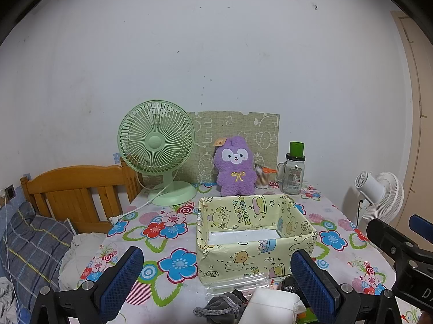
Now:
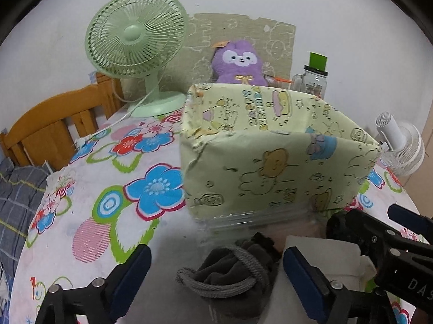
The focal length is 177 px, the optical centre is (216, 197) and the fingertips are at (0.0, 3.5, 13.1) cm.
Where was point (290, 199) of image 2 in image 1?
[255, 271]
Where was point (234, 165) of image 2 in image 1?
[221, 259]
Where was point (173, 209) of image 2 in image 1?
[190, 277]
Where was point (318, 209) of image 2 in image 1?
[278, 275]
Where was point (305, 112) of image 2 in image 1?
[277, 207]
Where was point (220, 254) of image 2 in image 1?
[216, 299]
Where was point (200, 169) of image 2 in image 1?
[206, 260]
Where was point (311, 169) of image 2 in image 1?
[264, 256]
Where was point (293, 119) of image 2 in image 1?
[268, 214]
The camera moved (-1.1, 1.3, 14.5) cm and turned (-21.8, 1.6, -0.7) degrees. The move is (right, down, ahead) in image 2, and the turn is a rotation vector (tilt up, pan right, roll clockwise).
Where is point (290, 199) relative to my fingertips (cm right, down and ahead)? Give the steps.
In image 1: (255, 271)
Lens distortion: small
Without the rotation = (255, 271) rotated by (21.8, -1.6, 0.7) degrees = (247, 200)
Disparity in x = 247 - 290 = -43 px
Pixels from centre = 247 - 216 = 31 px
Depth = (focal length * move right - pixels from centre * move ahead) / disparity = (177 * (-1.1) - 31 * 14.5) / (-43) = (-194.7 - 449.5) / (-43) = -644.2 / (-43) = 15.0 cm
Right of the camera ~ 6.7 cm
Down from the camera ~ 0.2 cm
From the fingertips = (right, down, depth) - fingertips = (6.7, 0.2, 15.0) - (0.0, 3.5, 13.1) = (6.7, -3.3, 1.9) cm
Is that point where the fingertips would close? no
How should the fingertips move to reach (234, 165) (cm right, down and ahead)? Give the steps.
In image 1: (221, 259)
Lens distortion: too large to triangulate
Depth by eye ~ 11.2 cm
Right of the camera = (x - centre x) * depth / focal length = (234 - 216) * 11.2 / 177 = 1.1 cm
Down from the camera = (y - centre y) * depth / focal length = (165 - 197) * 11.2 / 177 = -2.0 cm
From the fingertips = (right, down, depth) - fingertips = (1.1, -2.0, 11.2) - (0.0, 3.5, 13.1) = (1.1, -5.5, -1.9) cm
Is that point where the fingertips would close? no
